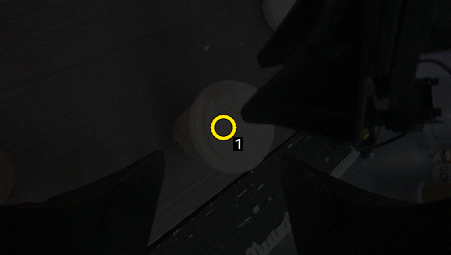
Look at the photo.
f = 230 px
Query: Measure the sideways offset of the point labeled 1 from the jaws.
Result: Right 0.001 meters
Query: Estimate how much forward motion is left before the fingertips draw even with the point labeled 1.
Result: 0.049 meters
